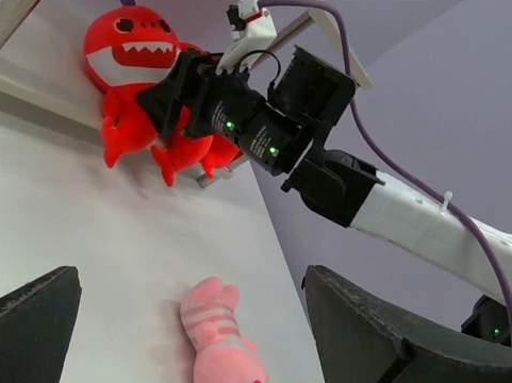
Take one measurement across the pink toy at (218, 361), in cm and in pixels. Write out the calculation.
Physical span ≈ 8.3 cm
Endpoints: (194, 370), (255, 349)
Apparent span = √((255 − 194)² + (370 − 349)²) = 65 px
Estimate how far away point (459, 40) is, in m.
0.870
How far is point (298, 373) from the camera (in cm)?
76.2
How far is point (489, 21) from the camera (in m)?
0.841
